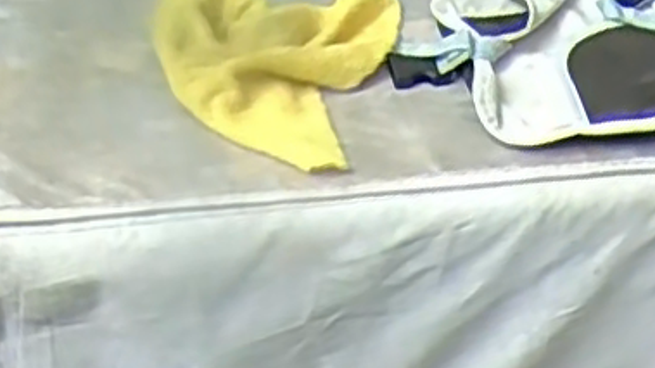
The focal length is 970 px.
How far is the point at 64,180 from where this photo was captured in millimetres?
598

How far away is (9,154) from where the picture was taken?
1.982 ft

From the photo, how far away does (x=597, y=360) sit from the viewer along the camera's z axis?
2.274 ft

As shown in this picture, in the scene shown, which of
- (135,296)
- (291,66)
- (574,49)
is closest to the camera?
(135,296)

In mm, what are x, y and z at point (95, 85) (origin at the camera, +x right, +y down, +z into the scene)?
(-161, -69, 677)

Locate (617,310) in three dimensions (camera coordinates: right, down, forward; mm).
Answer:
(199, 86, 661)

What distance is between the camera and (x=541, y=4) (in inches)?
29.66

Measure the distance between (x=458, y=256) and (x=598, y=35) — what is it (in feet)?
0.742

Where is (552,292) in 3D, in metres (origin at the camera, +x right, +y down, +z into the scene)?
(0.148, 0.072, 0.637)

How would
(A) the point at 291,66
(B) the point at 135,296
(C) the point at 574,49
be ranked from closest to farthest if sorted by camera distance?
(B) the point at 135,296 → (A) the point at 291,66 → (C) the point at 574,49

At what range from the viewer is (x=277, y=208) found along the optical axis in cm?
59.5

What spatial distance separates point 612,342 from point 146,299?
1.085ft

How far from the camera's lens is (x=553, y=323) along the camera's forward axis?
2.142 ft

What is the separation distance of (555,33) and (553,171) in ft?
0.509

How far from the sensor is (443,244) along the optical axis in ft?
1.953

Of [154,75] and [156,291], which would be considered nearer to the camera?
[156,291]

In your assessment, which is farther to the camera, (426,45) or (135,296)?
(426,45)

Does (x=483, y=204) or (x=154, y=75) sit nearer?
(x=483, y=204)

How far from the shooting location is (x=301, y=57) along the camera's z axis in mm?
642

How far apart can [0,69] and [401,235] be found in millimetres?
327

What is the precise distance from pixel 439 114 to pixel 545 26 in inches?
4.93

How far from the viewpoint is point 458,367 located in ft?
2.183

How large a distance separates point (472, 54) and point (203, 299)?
9.92 inches
